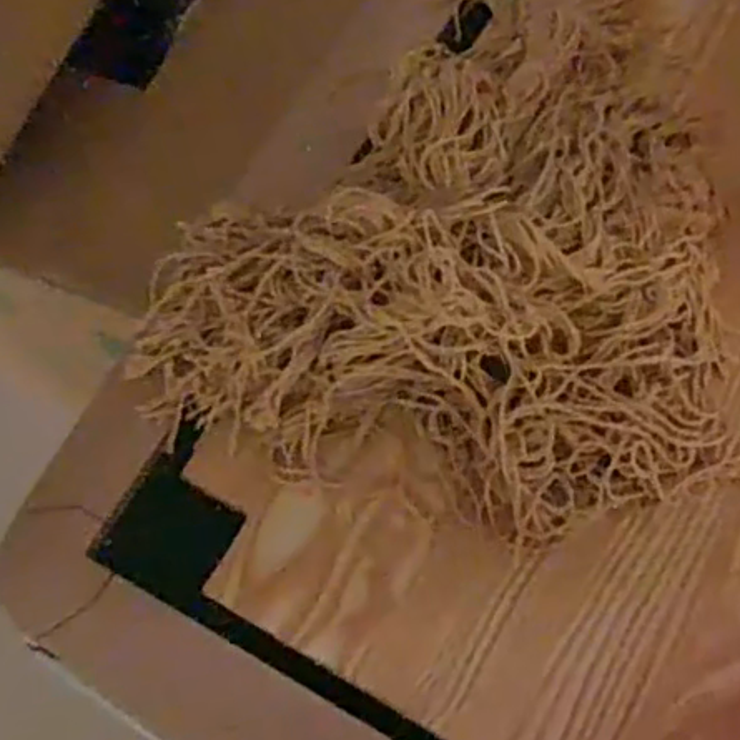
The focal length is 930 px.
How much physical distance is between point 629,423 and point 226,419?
194 mm

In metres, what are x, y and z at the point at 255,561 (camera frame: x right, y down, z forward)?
(-0.055, 0.091, 0.447)

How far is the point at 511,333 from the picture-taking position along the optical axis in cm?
43.4

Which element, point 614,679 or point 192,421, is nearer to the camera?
point 614,679

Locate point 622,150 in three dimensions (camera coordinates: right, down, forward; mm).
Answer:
(132, -114, 483)

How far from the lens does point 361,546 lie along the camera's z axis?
0.446m

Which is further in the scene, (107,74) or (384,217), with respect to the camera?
(107,74)

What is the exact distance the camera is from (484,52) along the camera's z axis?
21.55 inches

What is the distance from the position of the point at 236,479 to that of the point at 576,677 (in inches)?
7.25

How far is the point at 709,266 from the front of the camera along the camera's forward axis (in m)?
0.465

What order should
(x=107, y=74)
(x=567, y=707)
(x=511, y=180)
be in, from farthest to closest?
(x=107, y=74) → (x=511, y=180) → (x=567, y=707)

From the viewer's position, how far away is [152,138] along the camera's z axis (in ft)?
2.814

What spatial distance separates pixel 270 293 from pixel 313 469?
0.089 metres

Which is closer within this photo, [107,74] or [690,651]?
[690,651]

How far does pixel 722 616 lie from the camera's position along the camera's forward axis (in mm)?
430

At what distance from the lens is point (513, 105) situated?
49.3 cm

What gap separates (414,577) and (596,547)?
8.6 cm

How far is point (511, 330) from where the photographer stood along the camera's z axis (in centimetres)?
43.4

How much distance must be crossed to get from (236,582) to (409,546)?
3.29 inches

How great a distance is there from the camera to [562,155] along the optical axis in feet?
1.547

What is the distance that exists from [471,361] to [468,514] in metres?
0.073

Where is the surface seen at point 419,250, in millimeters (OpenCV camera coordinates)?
(23, -55, 427)

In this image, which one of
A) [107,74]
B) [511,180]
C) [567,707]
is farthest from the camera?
[107,74]
